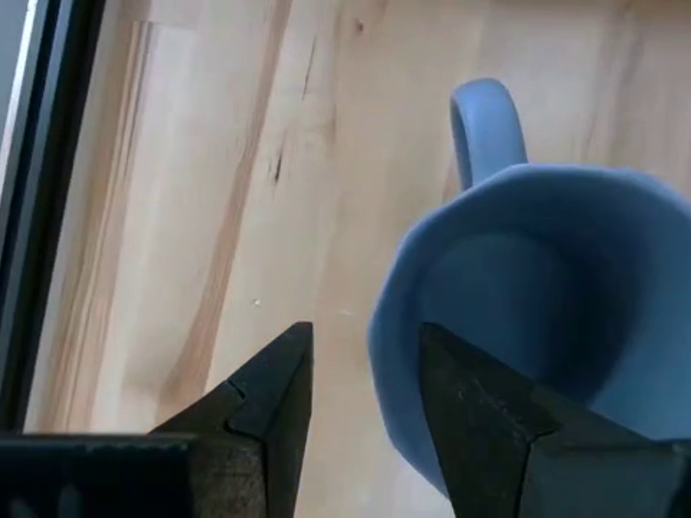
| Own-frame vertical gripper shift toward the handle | Up |
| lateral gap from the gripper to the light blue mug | Right 6.4 cm |
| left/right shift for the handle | Right 3.1 cm |
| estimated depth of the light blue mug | 14.2 cm |
